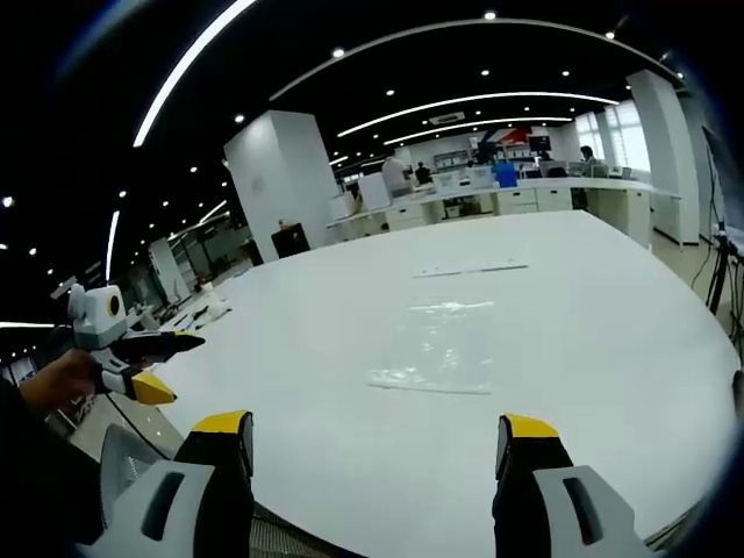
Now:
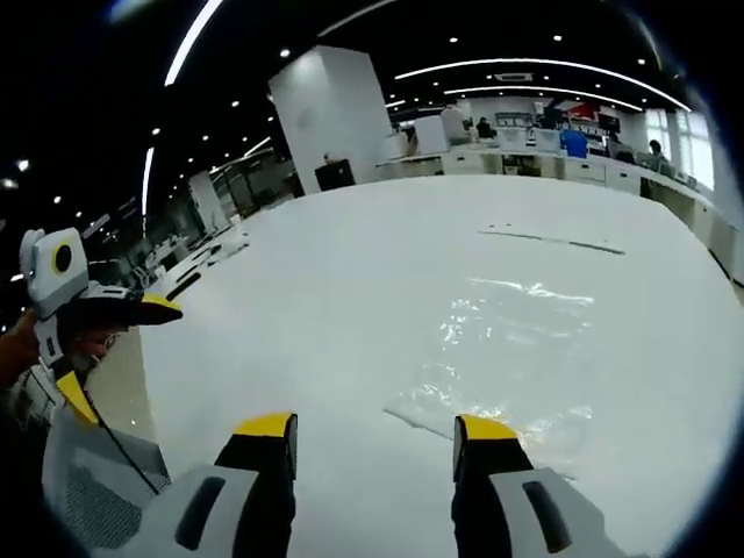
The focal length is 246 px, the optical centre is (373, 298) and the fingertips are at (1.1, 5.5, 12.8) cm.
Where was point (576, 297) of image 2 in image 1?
[483, 311]
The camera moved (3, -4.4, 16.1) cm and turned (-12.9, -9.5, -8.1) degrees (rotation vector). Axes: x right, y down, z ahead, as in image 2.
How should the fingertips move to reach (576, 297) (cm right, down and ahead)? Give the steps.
Same point in image 1: (483, 311)
Lens distortion: too large to triangulate
Estimated depth ≈ 22.3 cm
Right of the camera ≈ 24.5 cm
Down from the camera ≈ -0.2 cm
From the fingertips = (right, down, depth) - fingertips = (24.5, -0.2, 22.3) - (1.1, 5.5, 12.8) = (23.4, -5.7, 9.5) cm
Between the fingers? no
